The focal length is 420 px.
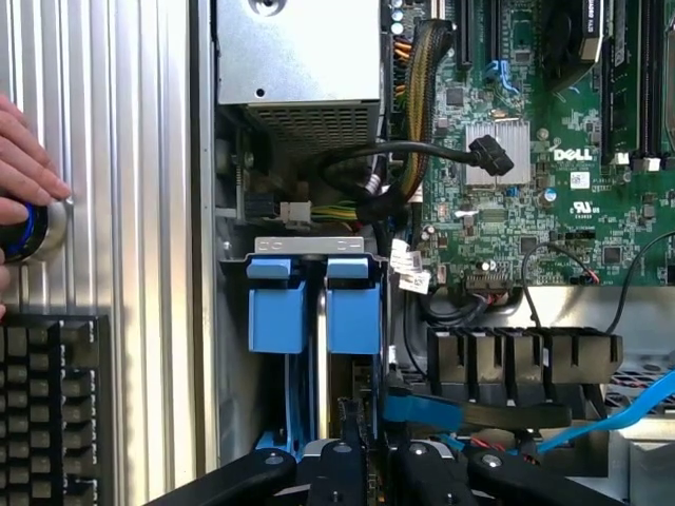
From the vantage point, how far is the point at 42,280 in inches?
13.51

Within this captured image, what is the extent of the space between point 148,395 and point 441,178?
29.1cm

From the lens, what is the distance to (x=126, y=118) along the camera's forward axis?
337 mm

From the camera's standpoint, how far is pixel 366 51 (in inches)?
6.11

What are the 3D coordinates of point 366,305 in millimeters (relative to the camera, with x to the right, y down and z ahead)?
(12, 19, 168)

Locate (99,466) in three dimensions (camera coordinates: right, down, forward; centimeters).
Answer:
(-18.6, 16.4, 32.2)

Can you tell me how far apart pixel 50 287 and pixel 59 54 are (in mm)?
193

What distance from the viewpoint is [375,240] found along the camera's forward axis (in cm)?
29.2

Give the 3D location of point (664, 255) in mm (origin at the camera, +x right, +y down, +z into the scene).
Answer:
(233, -2, 292)

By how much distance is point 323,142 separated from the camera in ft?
0.712

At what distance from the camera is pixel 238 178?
0.180 metres

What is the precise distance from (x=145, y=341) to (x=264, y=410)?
0.161m

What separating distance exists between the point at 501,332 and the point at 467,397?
43 millimetres

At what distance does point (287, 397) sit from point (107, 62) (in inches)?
12.37

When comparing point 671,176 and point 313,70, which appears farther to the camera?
point 671,176

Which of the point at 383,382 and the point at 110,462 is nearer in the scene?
the point at 383,382

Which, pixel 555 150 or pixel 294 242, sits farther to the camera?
pixel 555 150

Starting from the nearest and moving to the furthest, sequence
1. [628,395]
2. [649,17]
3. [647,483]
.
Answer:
[647,483] → [628,395] → [649,17]

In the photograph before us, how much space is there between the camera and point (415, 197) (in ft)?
0.811

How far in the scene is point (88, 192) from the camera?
0.340 meters

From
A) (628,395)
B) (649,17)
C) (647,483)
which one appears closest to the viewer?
(647,483)

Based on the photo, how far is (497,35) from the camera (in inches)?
11.40

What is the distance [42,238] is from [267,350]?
0.848 ft
